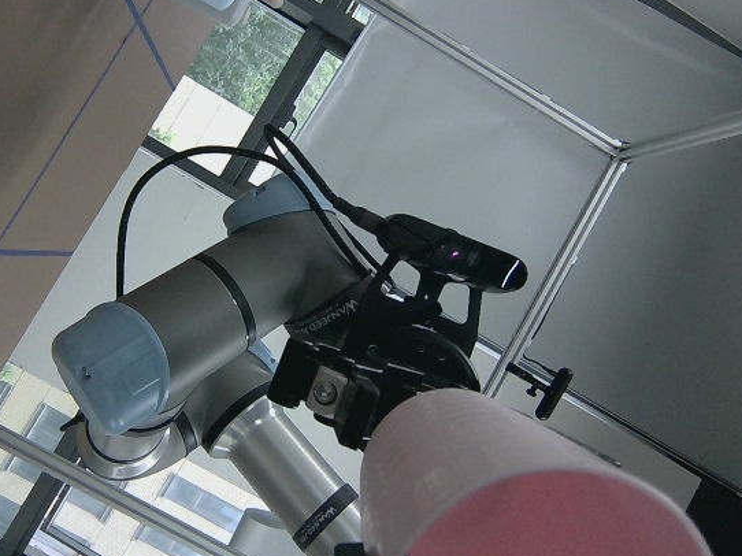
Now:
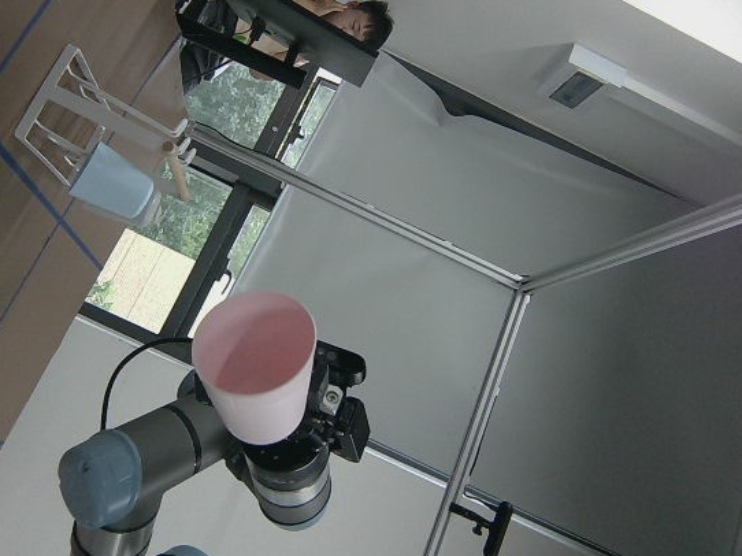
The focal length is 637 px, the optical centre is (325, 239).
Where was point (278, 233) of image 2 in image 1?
[352, 79]
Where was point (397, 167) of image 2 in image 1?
[485, 22]
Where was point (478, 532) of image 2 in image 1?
[532, 393]
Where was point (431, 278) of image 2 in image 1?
[506, 147]
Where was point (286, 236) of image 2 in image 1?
[358, 87]
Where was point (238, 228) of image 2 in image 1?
[308, 74]
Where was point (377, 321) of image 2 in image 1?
[442, 185]
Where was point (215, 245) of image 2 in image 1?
[281, 93]
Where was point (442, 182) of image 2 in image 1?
[532, 44]
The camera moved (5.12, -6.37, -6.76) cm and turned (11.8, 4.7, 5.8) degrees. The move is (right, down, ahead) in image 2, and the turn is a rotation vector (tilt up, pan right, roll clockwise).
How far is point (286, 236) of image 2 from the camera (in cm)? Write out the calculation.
In image 1: (358, 87)
Lens distortion: small
Corrected for the turn = (358, 87) rotated by (-11.8, -4.7, -5.8) degrees = (297, 221)
Parallax in y = 221 - 236 = -15 px
Pixels from centre = 221 - 239 = -18 px
Depth = (focal length × move down - pixels from centre × move ahead) / parallax = (637 × (-6.37) - (-18) × (-6.76)) / (-15) = (-4057.69 - 121.68) / (-15) = -4179.37 / (-15) = 278.6 cm
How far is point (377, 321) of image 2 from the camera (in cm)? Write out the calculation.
In image 1: (442, 185)
Lens distortion: small
Corrected for the turn = (442, 185) rotated by (-11.8, -4.7, -5.8) degrees = (389, 308)
Parallax in y = 308 - 321 = -13 px
Pixels from centre = 308 - 239 = 69 px
Depth = (focal length × move down - pixels from centre × move ahead) / parallax = (637 × (-6.37) - 69 × (-6.76)) / (-13) = (-4057.69 - (-466.44)) / (-13) = -3591.25 / (-13) = 276.2 cm
